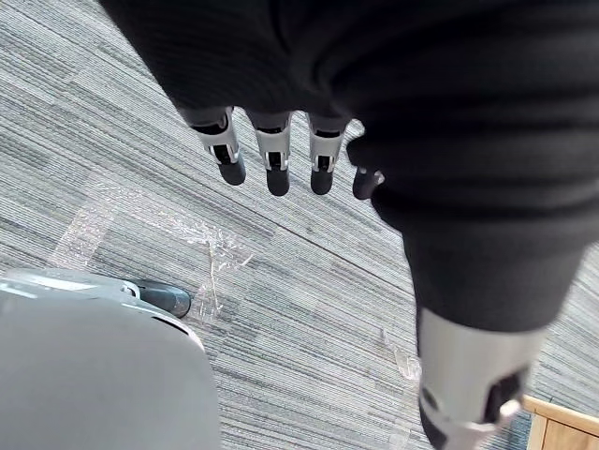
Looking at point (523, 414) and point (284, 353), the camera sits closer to point (284, 353).
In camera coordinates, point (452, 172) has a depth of 0.050 m.
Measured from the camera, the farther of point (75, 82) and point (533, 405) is point (533, 405).
